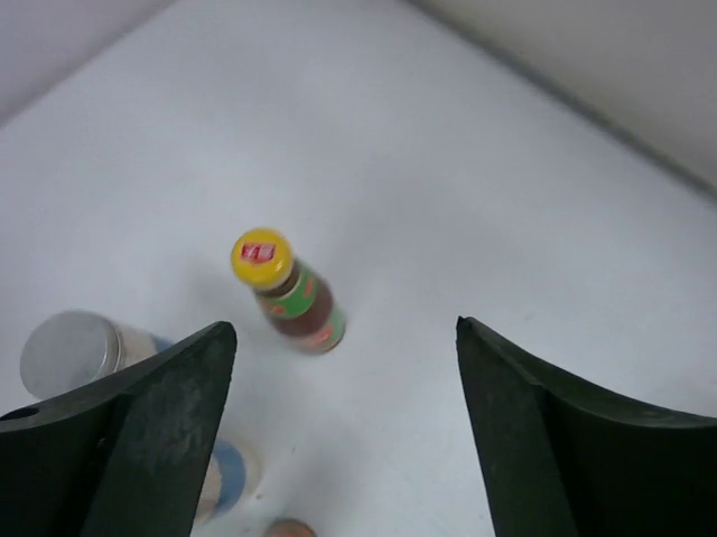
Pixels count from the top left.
**Question:** How far is point (458, 154) from me, looking through this camera?
**Answer:** Approx. 46.4 centimetres

**Question:** distance camera the shaker at (70, 354)
**Answer:** Approx. 27.2 centimetres

**Question:** Is point (245, 441) less than 90 centimetres out from the lens?
**Answer:** Yes

**Question:** Depth estimate for point (407, 176), please.
**Answer:** Approx. 46.1 centimetres

